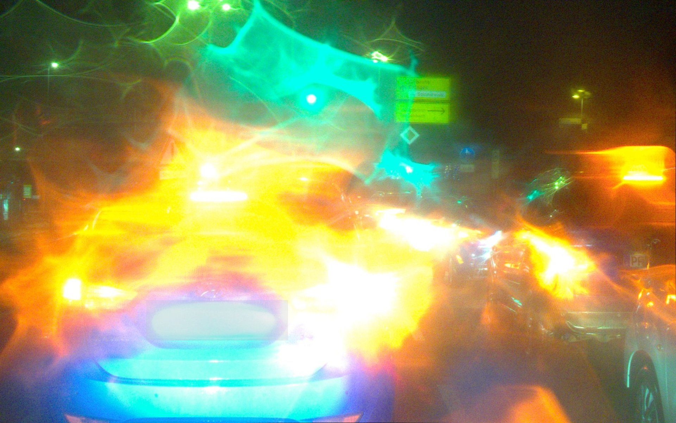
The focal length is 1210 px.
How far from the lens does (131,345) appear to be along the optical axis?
18.4 ft

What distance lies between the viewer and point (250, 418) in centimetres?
553

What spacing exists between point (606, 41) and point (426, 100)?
299 inches

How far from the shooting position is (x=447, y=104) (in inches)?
1962

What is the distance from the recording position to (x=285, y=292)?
5639 mm

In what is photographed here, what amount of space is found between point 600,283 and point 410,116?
132ft

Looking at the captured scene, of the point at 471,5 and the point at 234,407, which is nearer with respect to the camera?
the point at 234,407

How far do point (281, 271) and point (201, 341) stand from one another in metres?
0.49

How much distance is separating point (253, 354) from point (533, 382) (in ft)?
15.6

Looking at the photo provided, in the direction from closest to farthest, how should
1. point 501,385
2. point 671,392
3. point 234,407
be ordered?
point 234,407 → point 671,392 → point 501,385

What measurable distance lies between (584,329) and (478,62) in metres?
40.6

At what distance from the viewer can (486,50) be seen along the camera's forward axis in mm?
49488

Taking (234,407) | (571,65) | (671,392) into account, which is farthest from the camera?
(571,65)

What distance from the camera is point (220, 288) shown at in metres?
5.65

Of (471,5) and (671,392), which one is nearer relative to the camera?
(671,392)

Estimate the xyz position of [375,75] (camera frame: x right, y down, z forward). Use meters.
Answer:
(1.62, -5.40, 49.75)

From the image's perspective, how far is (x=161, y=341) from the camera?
220 inches

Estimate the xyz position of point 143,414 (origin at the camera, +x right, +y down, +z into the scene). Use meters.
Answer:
(-0.88, 0.94, 5.53)

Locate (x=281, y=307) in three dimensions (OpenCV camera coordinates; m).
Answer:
(-0.25, 0.46, 5.62)

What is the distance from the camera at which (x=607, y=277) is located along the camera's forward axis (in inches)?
385

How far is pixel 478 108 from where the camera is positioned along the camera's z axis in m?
49.7

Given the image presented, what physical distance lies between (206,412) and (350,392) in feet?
2.20
